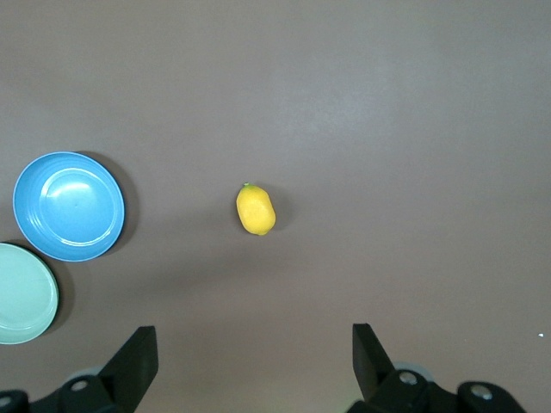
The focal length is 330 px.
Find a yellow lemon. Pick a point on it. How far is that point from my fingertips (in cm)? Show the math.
Where the fingertips would meet: pixel (255, 329), depth ≈ 16.4 cm
Yellow lemon: pixel (256, 210), depth ≈ 54.3 cm
Forward = object depth - fingertip depth = 54.3 - 16.4 = 37.9 cm
Right of the fingertips ≈ -2.3 cm
Down from the fingertips ≈ -5.6 cm
Straight-line distance = sqrt(forward^2 + right^2 + down^2) = sqrt(37.9^2 + (-2.3)^2 + (-5.6)^2) = 38.4 cm
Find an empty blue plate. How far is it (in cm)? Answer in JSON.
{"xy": [69, 206], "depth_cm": 59.7}
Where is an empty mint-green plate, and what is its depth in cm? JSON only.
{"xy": [23, 292], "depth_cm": 61.6}
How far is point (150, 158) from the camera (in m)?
0.59
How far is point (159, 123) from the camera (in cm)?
58.2
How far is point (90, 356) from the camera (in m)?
0.66
